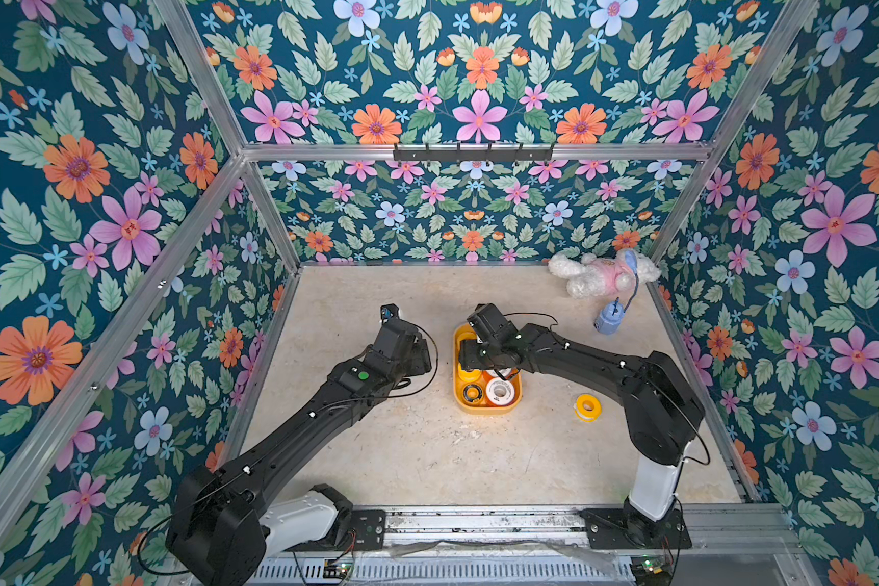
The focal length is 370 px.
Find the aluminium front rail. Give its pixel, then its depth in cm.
(410, 530), 76.6 cm
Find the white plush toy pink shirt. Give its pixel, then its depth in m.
(588, 276), 1.057 m
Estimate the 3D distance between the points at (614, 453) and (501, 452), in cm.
25.9
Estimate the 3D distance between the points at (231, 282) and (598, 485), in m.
0.996
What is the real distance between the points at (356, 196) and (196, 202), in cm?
39.0
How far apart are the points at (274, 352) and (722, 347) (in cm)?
118.0
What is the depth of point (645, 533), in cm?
65.4
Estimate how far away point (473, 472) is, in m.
0.828
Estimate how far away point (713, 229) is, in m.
0.979
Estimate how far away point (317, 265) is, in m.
1.255
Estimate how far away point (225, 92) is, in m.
0.851
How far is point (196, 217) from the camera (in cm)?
78.2
